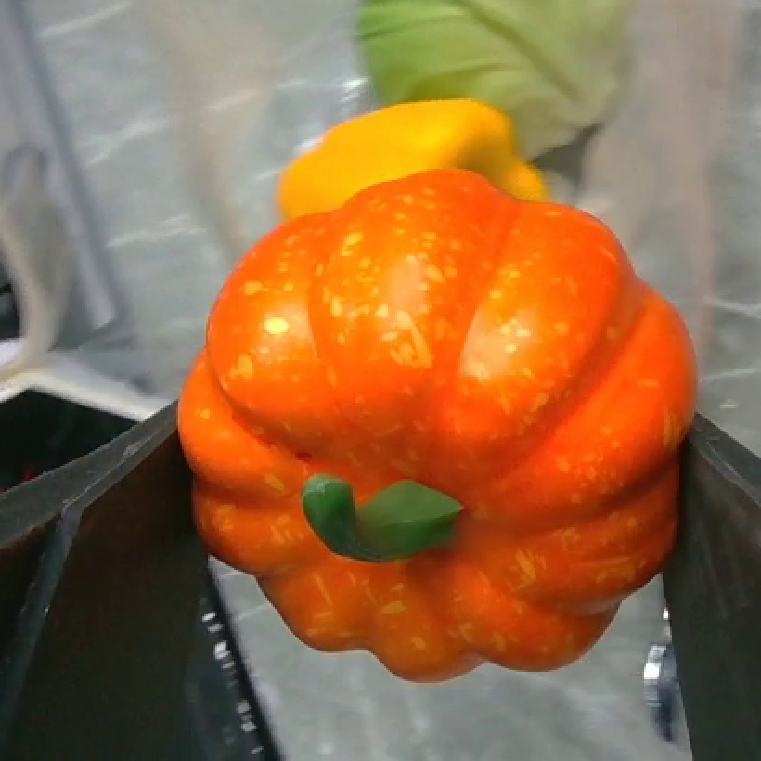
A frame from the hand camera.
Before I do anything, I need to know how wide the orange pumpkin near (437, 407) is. Approximately 7.0cm
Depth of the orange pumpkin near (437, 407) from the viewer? Approximately 10.0cm
